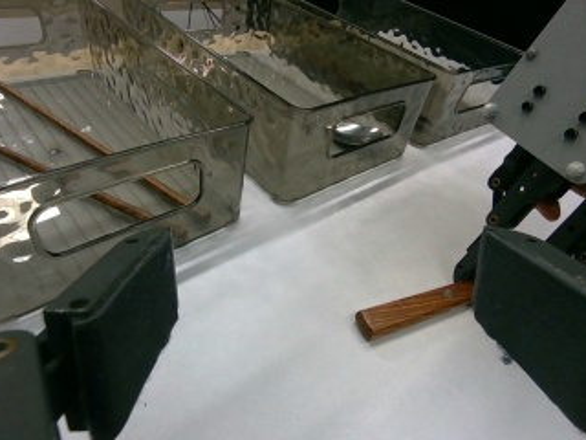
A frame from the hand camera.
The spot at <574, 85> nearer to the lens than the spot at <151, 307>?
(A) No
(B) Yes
A

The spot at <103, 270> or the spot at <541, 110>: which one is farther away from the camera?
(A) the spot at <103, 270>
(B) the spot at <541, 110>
B

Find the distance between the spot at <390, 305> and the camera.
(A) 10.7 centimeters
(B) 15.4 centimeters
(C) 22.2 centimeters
C

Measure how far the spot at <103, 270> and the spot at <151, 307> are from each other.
1.4 centimeters

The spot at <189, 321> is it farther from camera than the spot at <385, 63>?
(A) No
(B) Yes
A

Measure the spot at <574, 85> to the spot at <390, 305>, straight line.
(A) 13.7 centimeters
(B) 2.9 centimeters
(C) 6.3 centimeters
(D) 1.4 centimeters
A

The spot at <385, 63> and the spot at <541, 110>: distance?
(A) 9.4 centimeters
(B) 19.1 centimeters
B

